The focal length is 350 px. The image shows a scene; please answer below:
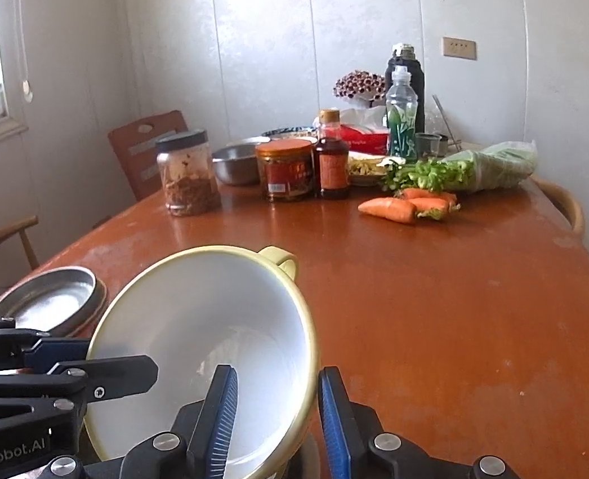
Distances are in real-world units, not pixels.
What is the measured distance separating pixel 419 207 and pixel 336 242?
0.140m

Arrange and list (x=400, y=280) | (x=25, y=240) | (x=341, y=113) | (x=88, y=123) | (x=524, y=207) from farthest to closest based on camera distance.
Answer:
(x=88, y=123), (x=25, y=240), (x=341, y=113), (x=524, y=207), (x=400, y=280)

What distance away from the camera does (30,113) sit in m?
0.924

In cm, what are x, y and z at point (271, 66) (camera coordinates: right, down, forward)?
(-8.1, -67.7, 123.8)

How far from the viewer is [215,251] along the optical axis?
155 millimetres

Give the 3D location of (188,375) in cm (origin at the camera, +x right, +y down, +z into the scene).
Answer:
(-5.2, 6.6, 15.6)

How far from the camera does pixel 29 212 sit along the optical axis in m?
0.982

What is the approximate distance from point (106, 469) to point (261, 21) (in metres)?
1.427

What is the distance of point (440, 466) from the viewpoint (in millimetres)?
67

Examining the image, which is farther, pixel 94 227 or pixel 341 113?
pixel 94 227

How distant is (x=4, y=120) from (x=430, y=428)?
4.440 ft

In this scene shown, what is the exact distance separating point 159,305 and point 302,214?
391mm

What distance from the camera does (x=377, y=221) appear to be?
0.500 m

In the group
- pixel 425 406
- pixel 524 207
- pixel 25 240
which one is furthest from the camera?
pixel 25 240

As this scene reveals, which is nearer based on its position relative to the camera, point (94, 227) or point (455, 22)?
point (455, 22)

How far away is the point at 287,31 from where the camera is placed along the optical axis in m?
1.156

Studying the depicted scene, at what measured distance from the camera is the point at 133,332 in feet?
0.508

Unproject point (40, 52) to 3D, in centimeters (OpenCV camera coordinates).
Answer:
(-90.9, -73.7, 89.3)

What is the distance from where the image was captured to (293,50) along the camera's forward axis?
118.6 centimetres

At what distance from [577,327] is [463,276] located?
0.147 meters

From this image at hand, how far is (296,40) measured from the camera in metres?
1.163

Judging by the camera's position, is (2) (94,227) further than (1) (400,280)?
Yes

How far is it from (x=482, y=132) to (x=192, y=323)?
4.192ft
